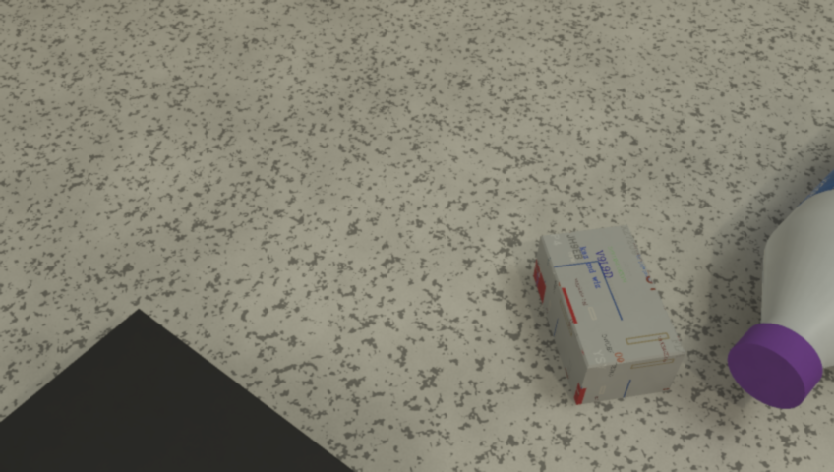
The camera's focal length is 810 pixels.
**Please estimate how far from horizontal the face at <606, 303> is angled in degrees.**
roughly 0 deg

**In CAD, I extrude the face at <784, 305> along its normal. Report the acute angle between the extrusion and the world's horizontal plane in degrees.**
roughly 41 deg

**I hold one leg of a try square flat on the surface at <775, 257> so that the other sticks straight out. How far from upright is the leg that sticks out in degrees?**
roughly 75 deg

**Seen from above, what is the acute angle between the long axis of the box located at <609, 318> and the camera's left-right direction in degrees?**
roughly 80 deg

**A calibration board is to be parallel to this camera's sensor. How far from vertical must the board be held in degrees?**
roughly 49 deg

